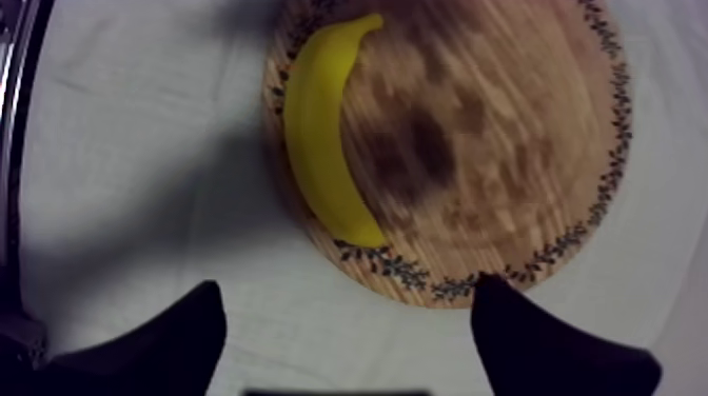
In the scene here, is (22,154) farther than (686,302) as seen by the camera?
No

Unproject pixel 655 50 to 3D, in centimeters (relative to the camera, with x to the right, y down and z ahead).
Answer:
(26.9, -13.9, 29.1)

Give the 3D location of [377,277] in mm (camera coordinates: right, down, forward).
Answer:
(8, 54, 279)

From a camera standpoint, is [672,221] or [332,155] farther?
[672,221]

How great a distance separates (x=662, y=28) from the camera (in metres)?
0.287

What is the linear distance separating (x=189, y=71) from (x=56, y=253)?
0.170 metres

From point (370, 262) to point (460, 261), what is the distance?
0.225ft

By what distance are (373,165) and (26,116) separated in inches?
9.90

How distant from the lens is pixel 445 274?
0.291 metres

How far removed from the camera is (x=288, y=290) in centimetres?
28.1

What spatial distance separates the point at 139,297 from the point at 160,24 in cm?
19.0

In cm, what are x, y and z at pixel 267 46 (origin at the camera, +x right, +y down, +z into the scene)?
(-6.1, -9.4, 23.5)

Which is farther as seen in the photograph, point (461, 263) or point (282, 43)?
point (461, 263)

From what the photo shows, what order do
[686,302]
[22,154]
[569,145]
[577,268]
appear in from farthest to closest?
[686,302] > [577,268] > [569,145] > [22,154]

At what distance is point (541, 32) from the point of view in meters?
0.266

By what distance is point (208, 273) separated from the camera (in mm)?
266

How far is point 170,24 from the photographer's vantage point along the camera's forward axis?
0.219m

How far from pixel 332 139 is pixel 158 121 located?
116mm

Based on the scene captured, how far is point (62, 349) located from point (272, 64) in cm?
28.7

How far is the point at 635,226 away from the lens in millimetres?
336

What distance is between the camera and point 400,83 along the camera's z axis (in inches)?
10.18

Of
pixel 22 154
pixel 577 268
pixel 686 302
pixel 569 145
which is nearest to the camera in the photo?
pixel 22 154

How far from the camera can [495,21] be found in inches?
10.18
